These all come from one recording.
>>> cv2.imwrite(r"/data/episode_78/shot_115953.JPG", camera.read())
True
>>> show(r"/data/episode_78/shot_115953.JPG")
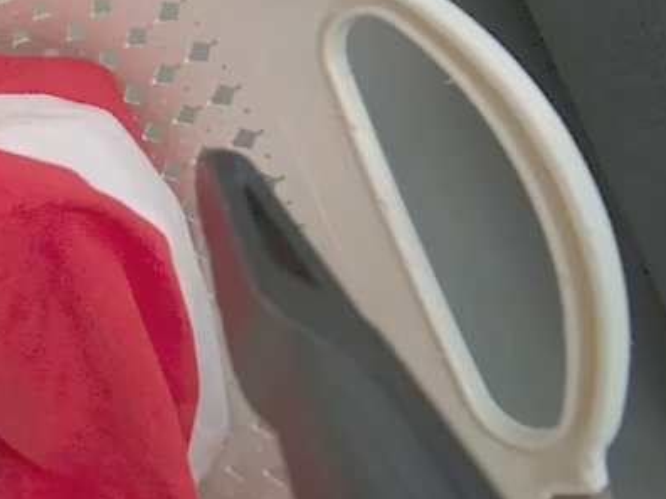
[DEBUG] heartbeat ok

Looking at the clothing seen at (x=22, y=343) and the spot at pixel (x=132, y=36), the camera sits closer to the clothing seen at (x=22, y=343).
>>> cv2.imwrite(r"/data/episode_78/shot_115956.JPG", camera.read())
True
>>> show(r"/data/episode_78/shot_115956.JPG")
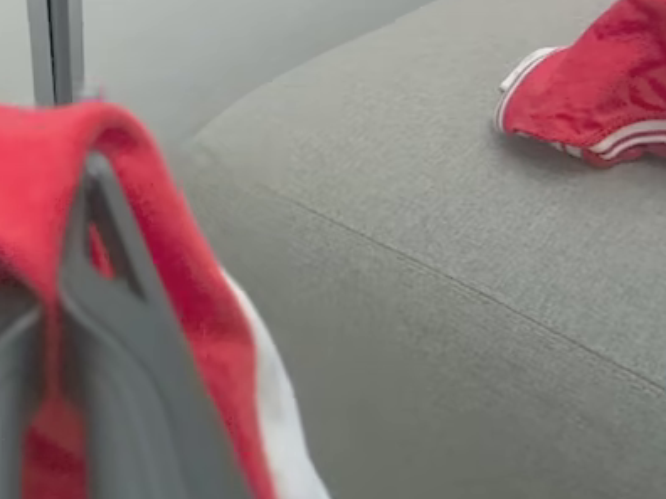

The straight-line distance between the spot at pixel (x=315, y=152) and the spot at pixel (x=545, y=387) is 206 mm.
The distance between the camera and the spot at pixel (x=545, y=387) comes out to 490 mm.
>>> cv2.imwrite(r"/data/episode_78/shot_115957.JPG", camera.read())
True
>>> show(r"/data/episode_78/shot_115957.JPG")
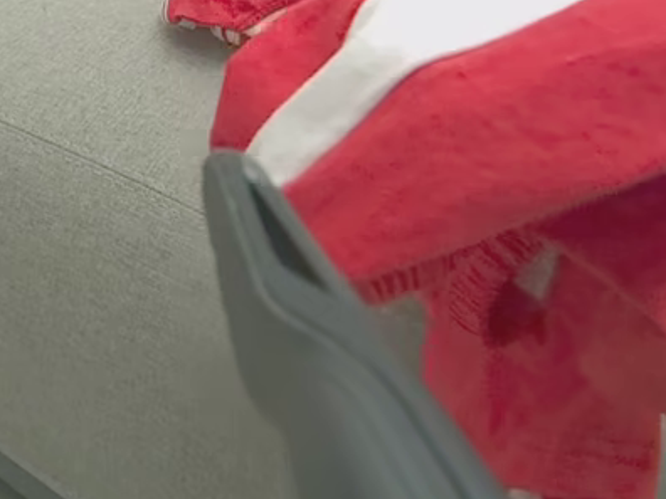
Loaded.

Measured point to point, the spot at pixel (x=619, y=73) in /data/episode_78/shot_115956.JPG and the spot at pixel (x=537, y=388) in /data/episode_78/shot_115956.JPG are 195 mm apart.
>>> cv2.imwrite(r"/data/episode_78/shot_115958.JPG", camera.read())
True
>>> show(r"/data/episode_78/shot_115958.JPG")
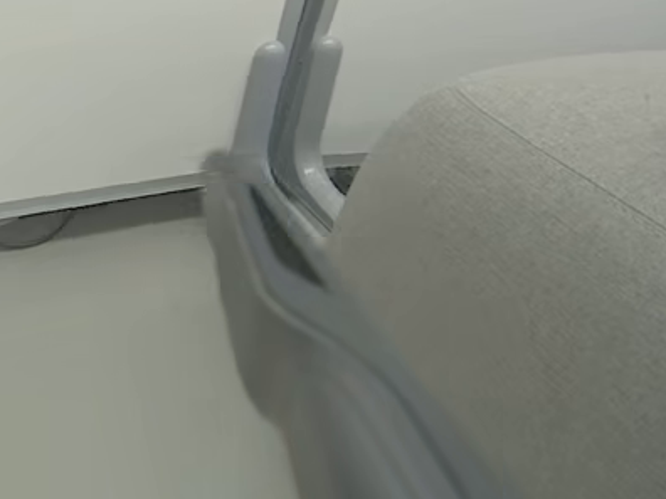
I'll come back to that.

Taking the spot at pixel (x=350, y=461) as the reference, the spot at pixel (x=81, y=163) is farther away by 773 mm.
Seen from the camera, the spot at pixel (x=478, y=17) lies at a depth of 1078 mm.
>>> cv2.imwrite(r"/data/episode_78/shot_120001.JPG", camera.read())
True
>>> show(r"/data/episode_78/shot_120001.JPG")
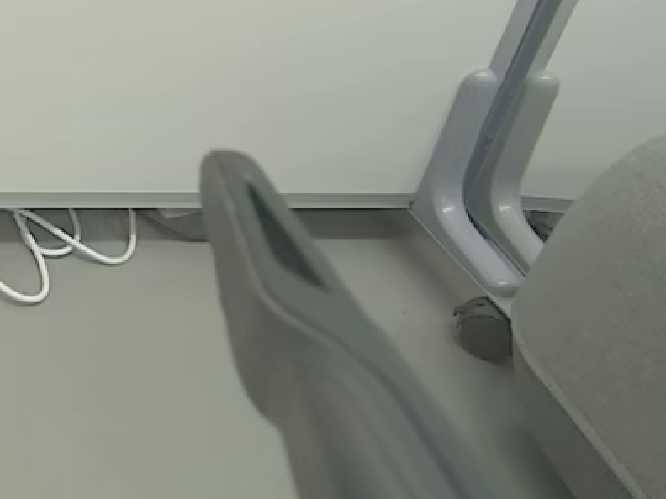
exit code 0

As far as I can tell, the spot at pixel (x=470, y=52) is 933 mm from the camera.
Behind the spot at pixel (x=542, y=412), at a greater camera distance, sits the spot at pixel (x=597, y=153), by 325 mm.
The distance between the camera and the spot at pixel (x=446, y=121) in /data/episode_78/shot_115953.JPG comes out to 437 mm.
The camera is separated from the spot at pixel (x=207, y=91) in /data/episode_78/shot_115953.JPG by 209 mm.
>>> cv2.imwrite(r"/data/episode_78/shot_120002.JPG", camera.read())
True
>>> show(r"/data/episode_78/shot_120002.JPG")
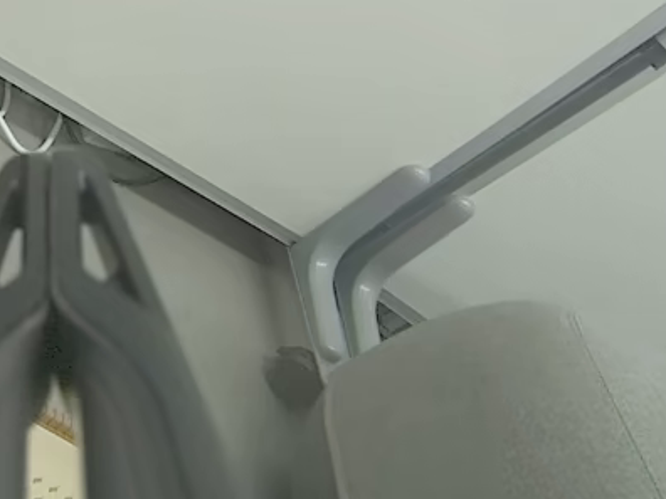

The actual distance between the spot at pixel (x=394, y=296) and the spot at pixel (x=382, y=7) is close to 459 mm.
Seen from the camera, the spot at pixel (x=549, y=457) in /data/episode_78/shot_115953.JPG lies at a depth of 185 mm.
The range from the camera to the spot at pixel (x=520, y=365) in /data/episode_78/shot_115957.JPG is 263 mm.
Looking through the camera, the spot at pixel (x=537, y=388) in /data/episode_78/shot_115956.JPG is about 493 mm away.
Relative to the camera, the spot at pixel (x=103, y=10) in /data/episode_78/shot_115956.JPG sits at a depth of 838 mm.
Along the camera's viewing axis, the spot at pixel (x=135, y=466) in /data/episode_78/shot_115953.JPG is 185 mm out.
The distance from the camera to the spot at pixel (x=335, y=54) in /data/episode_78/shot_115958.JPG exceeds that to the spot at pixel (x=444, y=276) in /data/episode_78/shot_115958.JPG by 322 mm.
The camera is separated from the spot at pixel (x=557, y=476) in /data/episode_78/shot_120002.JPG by 650 mm.
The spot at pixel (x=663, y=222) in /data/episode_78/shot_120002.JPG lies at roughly 1117 mm from the camera.
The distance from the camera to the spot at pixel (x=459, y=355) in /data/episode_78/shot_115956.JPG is 512 mm.
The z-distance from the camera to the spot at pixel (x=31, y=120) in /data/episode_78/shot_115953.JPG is 183 mm.
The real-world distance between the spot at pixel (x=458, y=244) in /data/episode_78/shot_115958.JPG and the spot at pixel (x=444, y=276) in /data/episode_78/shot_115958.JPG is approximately 26 mm.
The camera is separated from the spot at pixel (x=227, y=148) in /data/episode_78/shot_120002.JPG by 923 mm.
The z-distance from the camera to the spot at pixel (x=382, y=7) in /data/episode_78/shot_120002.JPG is 821 mm.
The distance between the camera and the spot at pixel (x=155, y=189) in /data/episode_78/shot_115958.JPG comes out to 927 mm.
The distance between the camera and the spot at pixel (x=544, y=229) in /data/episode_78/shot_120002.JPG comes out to 1105 mm.
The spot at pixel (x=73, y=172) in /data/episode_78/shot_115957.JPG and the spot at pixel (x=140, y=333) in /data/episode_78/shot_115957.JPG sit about 91 mm from each other.
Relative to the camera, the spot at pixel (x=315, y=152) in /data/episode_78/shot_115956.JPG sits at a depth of 592 mm.
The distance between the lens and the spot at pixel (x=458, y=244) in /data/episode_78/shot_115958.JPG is 635 mm.
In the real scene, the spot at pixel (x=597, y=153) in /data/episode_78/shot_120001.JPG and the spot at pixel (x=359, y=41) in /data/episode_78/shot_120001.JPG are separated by 387 mm, point to point.
